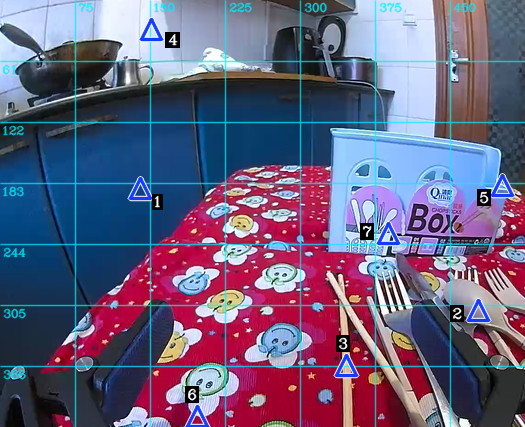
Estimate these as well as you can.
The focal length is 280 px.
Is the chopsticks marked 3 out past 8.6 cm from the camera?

Yes.

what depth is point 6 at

11.8 cm.

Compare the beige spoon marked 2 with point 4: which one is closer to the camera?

The beige spoon marked 2.

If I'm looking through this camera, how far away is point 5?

22.0 cm.

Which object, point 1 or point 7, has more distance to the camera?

Point 1.

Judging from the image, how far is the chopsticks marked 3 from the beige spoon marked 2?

10.1 cm.

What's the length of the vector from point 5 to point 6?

33.5 cm.

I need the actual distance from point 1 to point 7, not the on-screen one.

53.9 cm.

